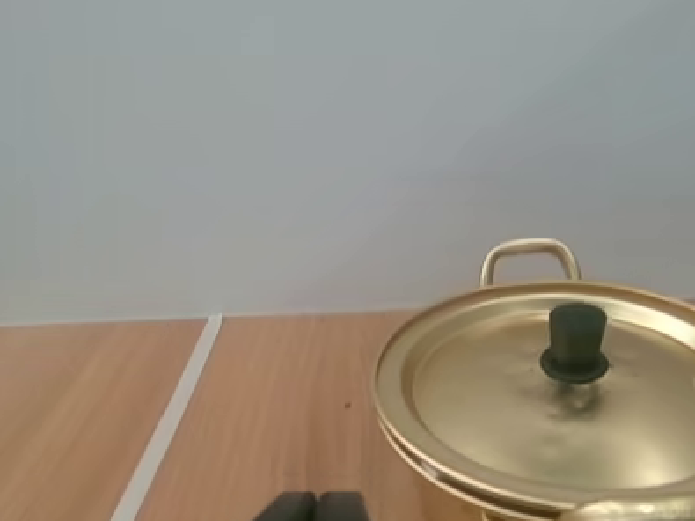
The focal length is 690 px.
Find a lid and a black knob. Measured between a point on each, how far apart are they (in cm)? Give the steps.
Lid: at (546, 395), depth ≈ 27.4 cm
Black knob: at (572, 359), depth ≈ 27.8 cm
Offset across the image ≈ 1.8 cm
Depth offset = 27.8 - 27.4 = 0.4 cm
Straight-line distance = √(offset across the image² + depth offset²) = √(1.8² + 0.4²) = 1.8 cm
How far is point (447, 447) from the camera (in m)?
0.254
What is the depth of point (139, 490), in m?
0.351
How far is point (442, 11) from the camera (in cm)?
39.6
